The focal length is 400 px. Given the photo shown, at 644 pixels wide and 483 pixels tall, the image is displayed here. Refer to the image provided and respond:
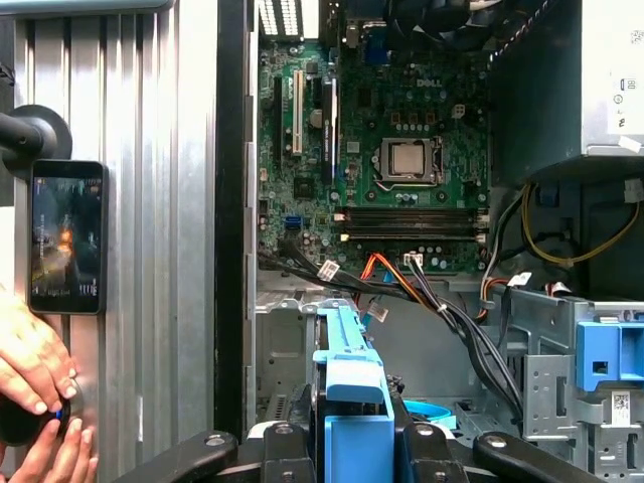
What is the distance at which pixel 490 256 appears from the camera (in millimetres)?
419

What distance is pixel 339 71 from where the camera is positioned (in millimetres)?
420

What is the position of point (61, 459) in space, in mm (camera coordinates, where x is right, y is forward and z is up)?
(-266, 402, -218)

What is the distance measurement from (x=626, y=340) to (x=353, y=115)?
30.7cm

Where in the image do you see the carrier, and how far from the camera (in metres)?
(346,398), 0.119 metres

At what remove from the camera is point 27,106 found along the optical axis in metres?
0.430

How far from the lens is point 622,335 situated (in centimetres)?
27.1

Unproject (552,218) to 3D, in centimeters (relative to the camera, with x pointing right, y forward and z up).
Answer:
(25.2, 43.1, 3.0)

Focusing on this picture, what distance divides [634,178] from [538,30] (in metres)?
0.152

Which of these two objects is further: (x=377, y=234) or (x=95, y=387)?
(x=95, y=387)

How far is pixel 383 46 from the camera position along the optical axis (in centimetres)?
38.5

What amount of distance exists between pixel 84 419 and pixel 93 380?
0.044 metres

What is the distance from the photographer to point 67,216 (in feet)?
1.383

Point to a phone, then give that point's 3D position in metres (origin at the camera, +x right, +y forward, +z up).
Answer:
(67, 235), at (-0.272, 0.422, 0.011)

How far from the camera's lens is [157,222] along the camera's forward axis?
1.426ft

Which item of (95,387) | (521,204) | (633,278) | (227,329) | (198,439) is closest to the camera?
(198,439)

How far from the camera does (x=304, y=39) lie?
0.418 metres

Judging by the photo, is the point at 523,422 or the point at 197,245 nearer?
the point at 523,422

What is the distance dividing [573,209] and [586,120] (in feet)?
0.591
